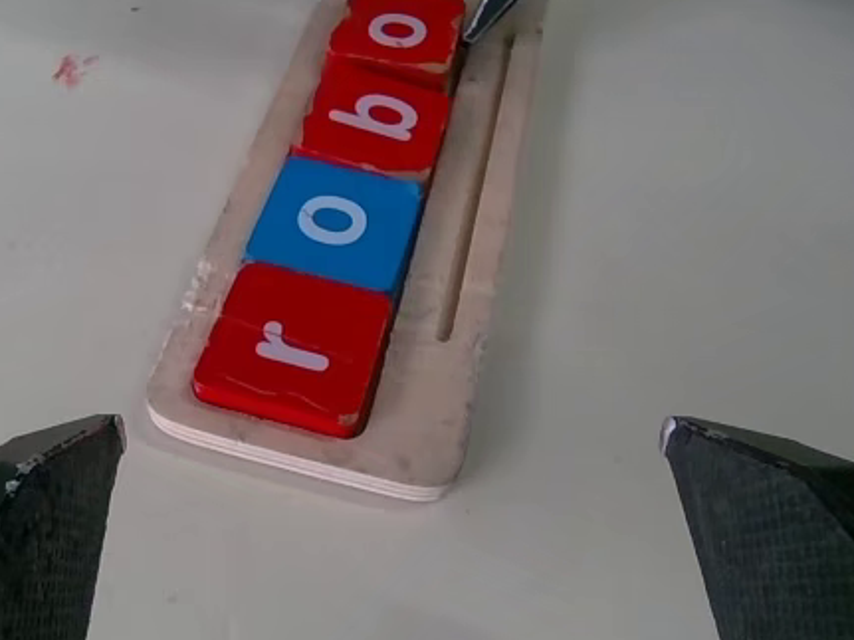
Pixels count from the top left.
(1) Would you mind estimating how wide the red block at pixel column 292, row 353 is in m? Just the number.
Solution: 0.031
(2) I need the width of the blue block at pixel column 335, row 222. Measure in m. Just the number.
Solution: 0.031
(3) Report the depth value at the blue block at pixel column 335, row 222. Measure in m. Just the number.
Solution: 0.159
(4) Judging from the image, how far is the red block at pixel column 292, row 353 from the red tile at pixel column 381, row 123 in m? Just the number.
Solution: 0.064
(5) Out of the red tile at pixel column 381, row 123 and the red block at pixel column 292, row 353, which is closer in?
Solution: red block
